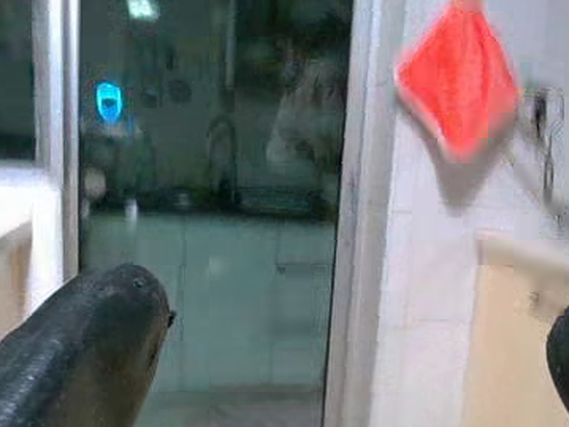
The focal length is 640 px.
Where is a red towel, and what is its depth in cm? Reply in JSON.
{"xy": [457, 81], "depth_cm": 120.7}
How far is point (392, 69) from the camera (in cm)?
127.2
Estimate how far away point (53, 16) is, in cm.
114.3
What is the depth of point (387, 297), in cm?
133.0
